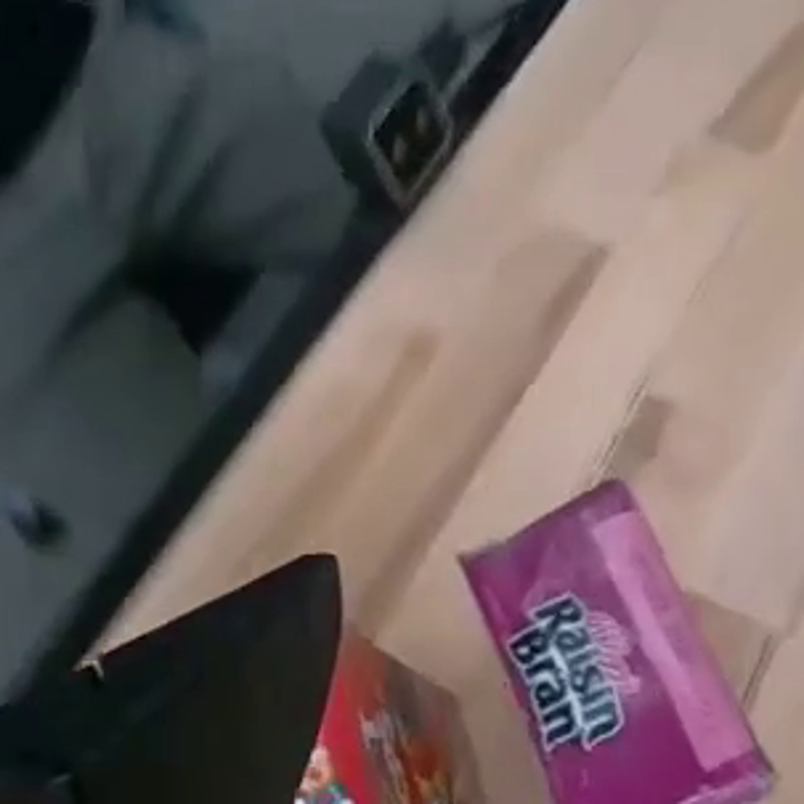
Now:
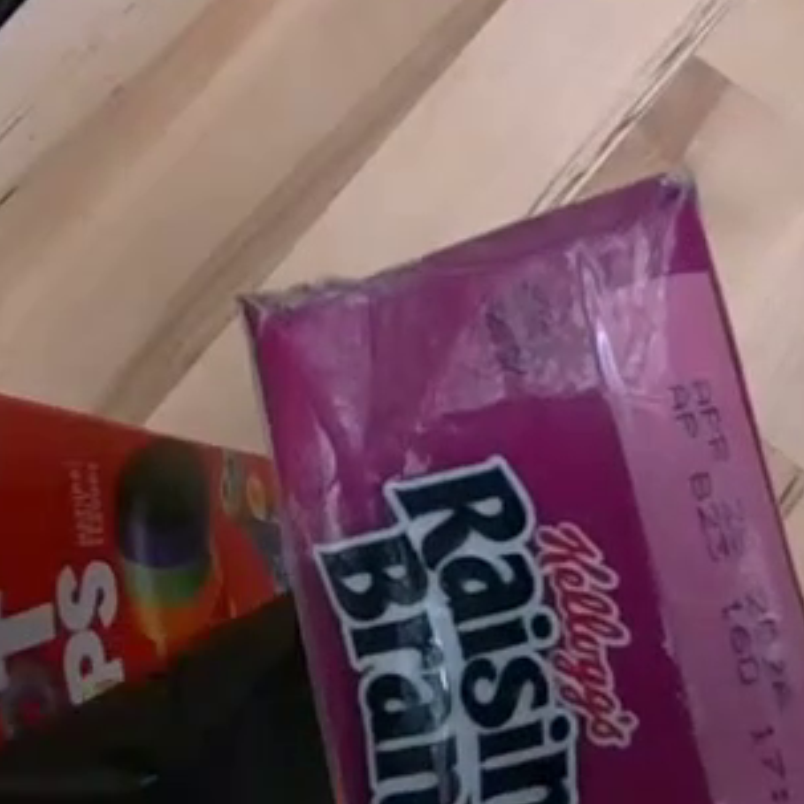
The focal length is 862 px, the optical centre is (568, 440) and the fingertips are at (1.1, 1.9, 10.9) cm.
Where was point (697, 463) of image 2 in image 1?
[643, 581]
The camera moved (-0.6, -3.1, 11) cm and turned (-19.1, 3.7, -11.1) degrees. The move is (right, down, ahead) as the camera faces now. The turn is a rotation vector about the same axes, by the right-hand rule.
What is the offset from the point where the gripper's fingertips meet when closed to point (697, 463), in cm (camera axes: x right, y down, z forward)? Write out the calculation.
Match in image 1: (643, 581)
Lens distortion: small
Corrected for the turn = (643, 581) rotated by (19.1, -3.7, 11.1) degrees = (586, 299)
Shift in y = 299 - 463 = -164 px
Pixels from centre = 299 - 440 = -141 px
Depth = (focal length * move down - pixels from centre * move ahead) / shift = (862 * (-3.1) - (-141) * 11) / (-164) = (-2672.2 - (-1551)) / (-164) = -1121.2 / (-164) = 6.8 cm
Right of the camera = (x - centre x) * depth / focal length = (697 - 568) * 6.8 / 862 = 1.0 cm
Down from the camera = (y - centre y) * depth / focal length = (463 - 440) * 6.8 / 862 = 0.2 cm
Offset = (right, down, depth) - fingertips = (1.0, 0.2, 6.8) - (1.1, 1.9, 10.9) = (-0.1, -1.7, -4.1) cm
Between the fingers? no
